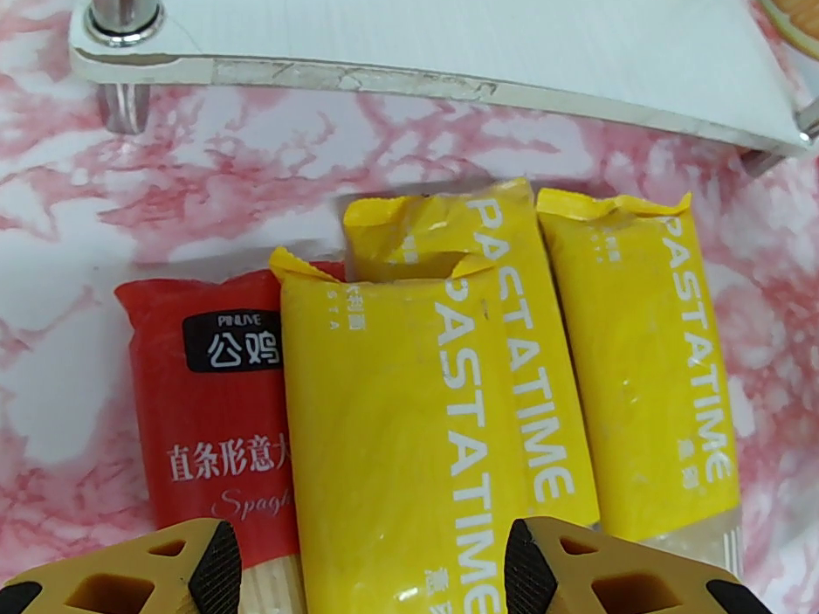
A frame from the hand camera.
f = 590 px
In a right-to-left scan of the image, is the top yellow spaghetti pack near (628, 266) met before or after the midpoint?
before
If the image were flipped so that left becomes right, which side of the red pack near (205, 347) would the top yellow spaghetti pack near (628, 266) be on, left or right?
left
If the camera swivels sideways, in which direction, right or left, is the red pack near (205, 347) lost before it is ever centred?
right
